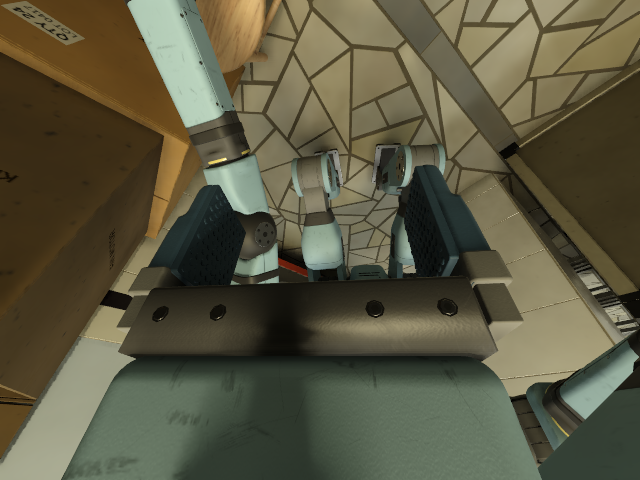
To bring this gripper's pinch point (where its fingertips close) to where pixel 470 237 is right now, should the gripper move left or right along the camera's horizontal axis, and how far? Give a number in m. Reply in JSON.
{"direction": "right", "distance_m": 0.051}

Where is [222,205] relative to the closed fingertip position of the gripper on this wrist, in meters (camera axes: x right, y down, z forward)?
(-0.048, 0.002, -0.008)

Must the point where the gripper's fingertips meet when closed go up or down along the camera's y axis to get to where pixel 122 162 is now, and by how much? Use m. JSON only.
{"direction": "up", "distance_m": 0.131}

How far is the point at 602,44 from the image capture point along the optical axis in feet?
2.84

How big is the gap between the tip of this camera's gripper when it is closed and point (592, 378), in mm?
419

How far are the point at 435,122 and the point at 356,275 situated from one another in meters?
0.81

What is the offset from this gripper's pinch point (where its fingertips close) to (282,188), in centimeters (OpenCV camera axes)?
(-22.1, -28.6, 128.9)

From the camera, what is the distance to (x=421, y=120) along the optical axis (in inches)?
43.05

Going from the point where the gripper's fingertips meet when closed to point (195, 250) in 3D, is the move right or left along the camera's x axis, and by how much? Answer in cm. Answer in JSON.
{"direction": "left", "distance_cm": 5.0}

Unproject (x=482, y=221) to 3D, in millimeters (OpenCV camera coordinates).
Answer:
(825, -94, 1214)

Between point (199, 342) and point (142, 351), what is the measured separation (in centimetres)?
1.5

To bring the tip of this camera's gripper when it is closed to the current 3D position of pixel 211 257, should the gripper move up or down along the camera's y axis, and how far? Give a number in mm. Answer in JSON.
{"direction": "down", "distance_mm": 28}

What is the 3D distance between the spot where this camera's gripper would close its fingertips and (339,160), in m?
1.18

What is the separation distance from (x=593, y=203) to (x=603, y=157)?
0.616 feet

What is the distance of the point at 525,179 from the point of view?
41.08 inches

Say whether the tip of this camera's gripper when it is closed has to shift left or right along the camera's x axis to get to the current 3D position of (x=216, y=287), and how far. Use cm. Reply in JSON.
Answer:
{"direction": "left", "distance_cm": 3.0}

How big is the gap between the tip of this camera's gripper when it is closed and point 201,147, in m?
0.32

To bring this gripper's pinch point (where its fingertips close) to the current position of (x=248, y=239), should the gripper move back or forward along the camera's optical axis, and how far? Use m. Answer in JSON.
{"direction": "forward", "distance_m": 0.273}

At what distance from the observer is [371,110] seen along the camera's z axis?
3.497 feet

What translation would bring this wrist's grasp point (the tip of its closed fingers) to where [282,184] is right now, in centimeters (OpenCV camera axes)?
(-21.8, -30.5, 126.7)
